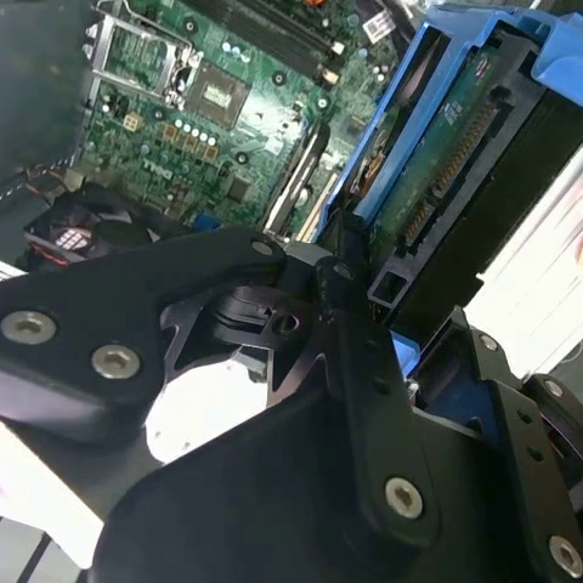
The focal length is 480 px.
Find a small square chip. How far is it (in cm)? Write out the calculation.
Location: (218, 96)
Opposite edges: (193, 84), (242, 108)
Size in pixels = √((242 − 193)² + (108 − 84)²) = 55 px
True size ≈ 4.2 cm
Distance = focal length × true size / size in pixels = 480 × 4.2 / 55 = 36.7 cm
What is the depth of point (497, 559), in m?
0.068
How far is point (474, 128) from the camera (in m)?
0.104
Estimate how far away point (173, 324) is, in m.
0.091
